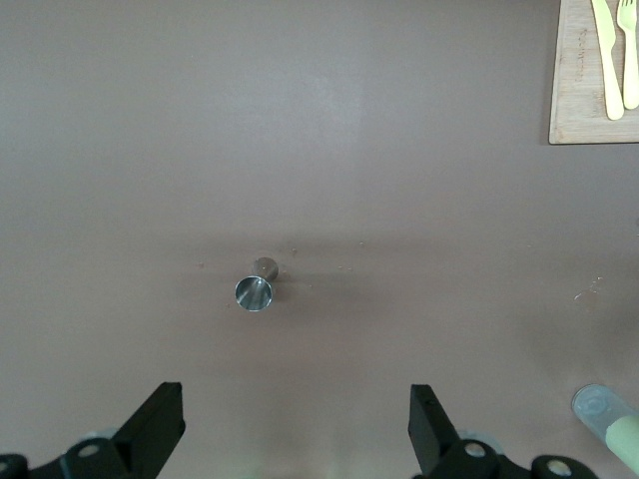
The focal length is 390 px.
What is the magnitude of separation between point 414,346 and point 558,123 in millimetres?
403

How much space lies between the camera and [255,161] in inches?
22.48

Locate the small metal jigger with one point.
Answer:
(257,289)

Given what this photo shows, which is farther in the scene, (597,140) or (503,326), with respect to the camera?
(503,326)

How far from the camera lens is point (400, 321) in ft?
2.073

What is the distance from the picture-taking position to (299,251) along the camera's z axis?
603 mm

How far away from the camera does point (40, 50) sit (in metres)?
0.532

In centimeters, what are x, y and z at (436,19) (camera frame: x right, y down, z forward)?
(15.8, -31.2, 53.3)

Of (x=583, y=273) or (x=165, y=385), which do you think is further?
(x=583, y=273)

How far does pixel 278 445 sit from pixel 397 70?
0.644 metres

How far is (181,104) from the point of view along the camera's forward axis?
1.807 ft

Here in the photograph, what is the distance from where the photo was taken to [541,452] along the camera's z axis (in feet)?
2.268

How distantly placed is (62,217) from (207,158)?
242 millimetres

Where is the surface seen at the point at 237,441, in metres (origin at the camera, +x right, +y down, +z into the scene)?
(-0.151, 0.347, 0.675)

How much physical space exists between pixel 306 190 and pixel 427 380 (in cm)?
38.2

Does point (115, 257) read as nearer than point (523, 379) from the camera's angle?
Yes

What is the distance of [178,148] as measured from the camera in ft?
1.852

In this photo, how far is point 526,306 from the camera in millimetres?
630
